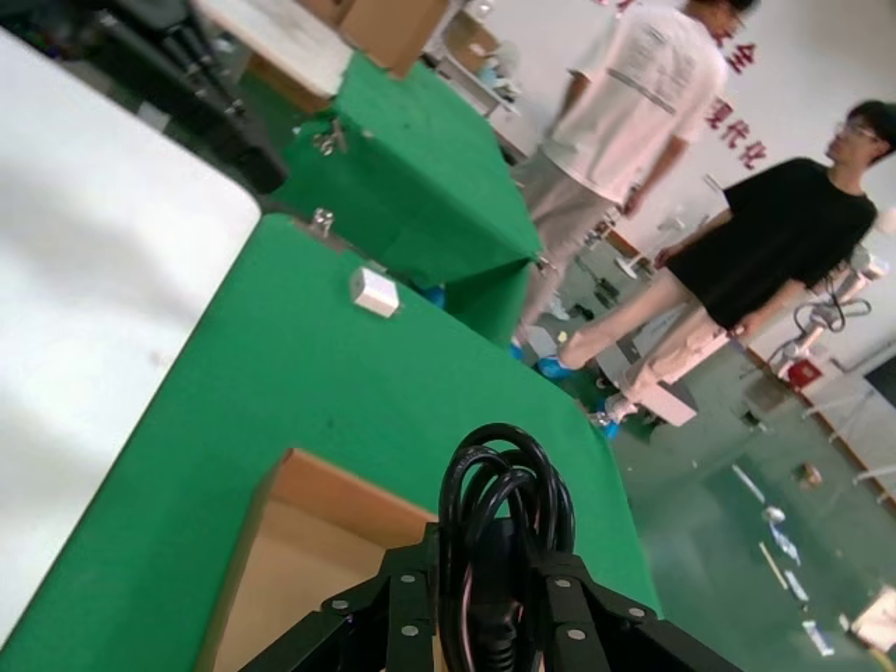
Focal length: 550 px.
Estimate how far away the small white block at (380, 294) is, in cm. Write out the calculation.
Real span: about 6.4 cm
Opposite edges: (352, 281), (399, 304)
Span in pixels = sqrt((399 - 352)^2 + (304 - 281)^2) = 52 px
Distance from the camera = focal length * real span / span in pixels = 550 * 6.4 / 52 = 67.7 cm
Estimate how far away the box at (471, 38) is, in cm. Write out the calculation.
Real span: about 27.9 cm
Opposite edges: (454, 56), (483, 27)
Span in pixels = sqrt((483 - 454)^2 + (56 - 27)^2) = 41 px
Distance from the camera = focal length * real span / span in pixels = 550 * 27.9 / 41 = 374.3 cm
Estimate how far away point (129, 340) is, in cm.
41.6
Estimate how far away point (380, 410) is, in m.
0.558
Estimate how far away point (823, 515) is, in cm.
450.6
